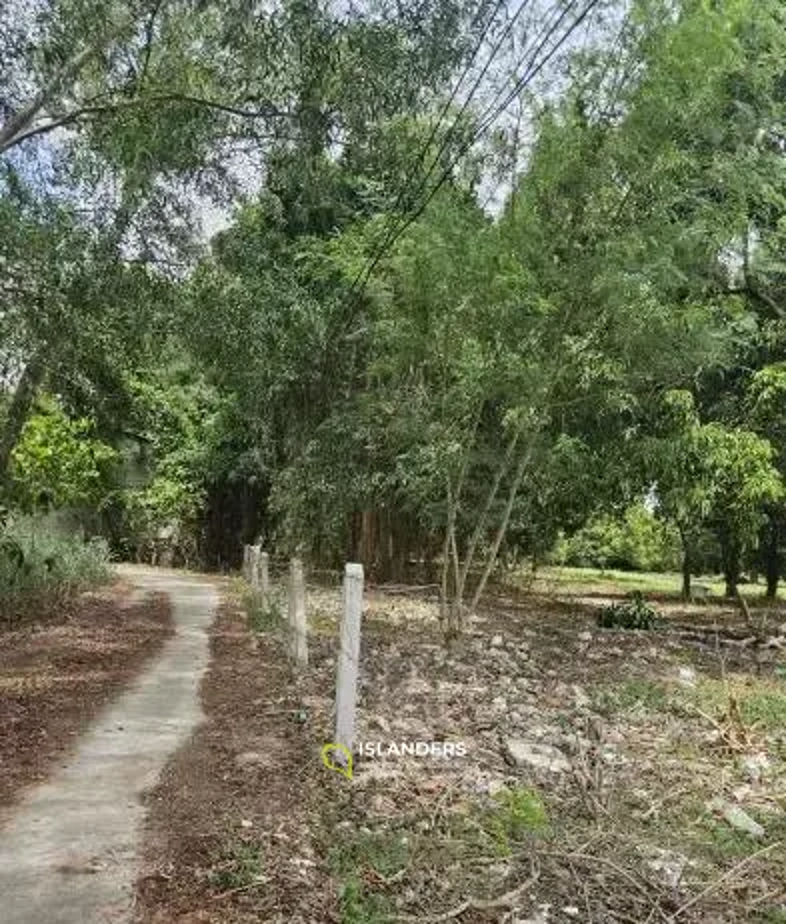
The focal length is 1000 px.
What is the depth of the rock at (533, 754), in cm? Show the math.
Edge pixels: (505, 750), (570, 763)
Actual span ≈ 38.9 cm
Apparent span = √((570 - 505)² + (763 - 750)²) = 66 px
Distance from the camera = focal length · actual span / apparent span = 1000 · 38.9 / 66 = 589.4 cm
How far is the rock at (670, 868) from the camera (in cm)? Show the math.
Edge pixels: (648, 860), (682, 876)
Actual span ≈ 16.6 cm
Apparent span = √((682 - 648)² + (876 - 860)²) = 38 px
Distance from the camera = focal length · actual span / apparent span = 1000 · 16.6 / 38 = 436.8 cm
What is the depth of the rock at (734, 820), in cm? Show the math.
Edge pixels: (713, 798), (760, 838)
Actual span ≈ 32.4 cm
Apparent span = √((760 - 713)² + (838 - 798)²) = 62 px
Distance from the camera = focal length · actual span / apparent span = 1000 · 32.4 / 62 = 522.6 cm
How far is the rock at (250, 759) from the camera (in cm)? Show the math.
Edge pixels: (234, 760), (270, 759)
Actual span ≈ 20.1 cm
Apparent span = √((270 - 234)² + (760 - 759)²) = 36 px
Distance from the camera = focal length · actual span / apparent span = 1000 · 20.1 / 36 = 558.3 cm
